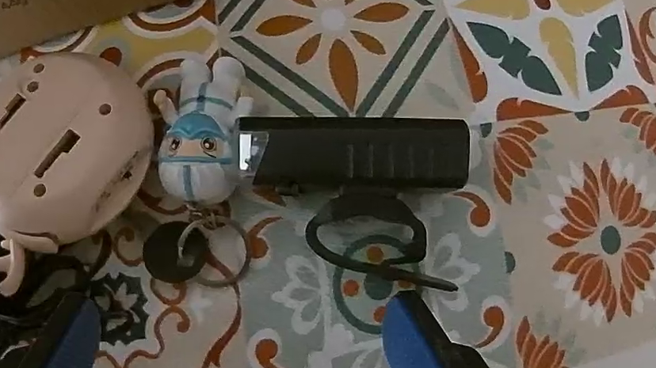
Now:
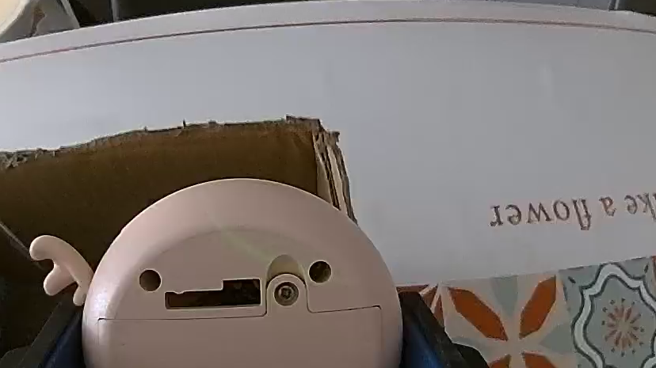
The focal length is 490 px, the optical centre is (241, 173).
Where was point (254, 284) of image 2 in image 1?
moved
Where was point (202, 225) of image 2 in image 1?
moved
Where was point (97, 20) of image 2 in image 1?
out of view
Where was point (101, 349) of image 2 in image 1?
moved
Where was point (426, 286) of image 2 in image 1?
out of view
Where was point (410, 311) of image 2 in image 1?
on the gripper
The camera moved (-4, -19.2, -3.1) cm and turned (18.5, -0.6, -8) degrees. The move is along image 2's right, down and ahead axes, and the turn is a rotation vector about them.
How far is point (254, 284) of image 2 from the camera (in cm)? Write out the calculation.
Match in image 1: it moved, so can't triangulate
Depth by eye ≈ 9.7 cm
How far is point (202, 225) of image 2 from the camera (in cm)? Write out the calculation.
Match in image 1: it moved, so can't triangulate
Depth by eye ≈ 9.5 cm
